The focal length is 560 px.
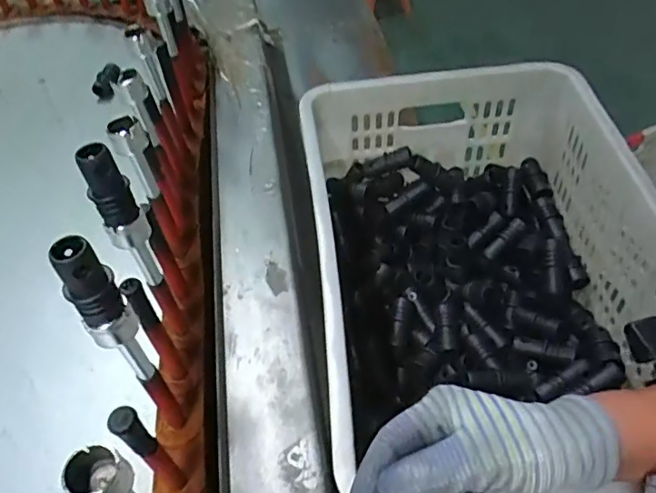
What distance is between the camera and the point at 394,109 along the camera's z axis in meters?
0.805

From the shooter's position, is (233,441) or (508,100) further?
(508,100)

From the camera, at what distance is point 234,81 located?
40.68 inches

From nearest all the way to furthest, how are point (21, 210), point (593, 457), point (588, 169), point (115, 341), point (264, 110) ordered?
point (593, 457), point (115, 341), point (588, 169), point (21, 210), point (264, 110)

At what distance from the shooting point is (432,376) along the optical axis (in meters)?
0.681

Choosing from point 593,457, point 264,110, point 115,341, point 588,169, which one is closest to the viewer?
point 593,457

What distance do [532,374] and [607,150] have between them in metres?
0.277

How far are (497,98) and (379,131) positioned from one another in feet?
0.565

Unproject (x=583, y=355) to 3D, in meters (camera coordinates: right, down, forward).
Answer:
(0.298, 0.127, 0.656)

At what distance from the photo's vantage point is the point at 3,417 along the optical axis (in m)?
0.598

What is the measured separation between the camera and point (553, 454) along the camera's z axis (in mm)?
321

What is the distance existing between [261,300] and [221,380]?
0.110 metres

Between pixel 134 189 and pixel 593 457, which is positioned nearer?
pixel 593 457

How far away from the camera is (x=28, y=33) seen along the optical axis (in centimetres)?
121.8

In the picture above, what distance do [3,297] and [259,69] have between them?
0.611m

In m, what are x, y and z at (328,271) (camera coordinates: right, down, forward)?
(0.000, 0.024, 0.537)

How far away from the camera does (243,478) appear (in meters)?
0.522

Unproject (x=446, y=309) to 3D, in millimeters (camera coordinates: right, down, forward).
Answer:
(158, 84, 748)

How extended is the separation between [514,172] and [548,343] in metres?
0.287

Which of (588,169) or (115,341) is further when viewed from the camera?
(588,169)

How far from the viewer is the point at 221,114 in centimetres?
96.9

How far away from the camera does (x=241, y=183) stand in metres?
0.824

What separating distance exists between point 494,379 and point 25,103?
0.943 meters
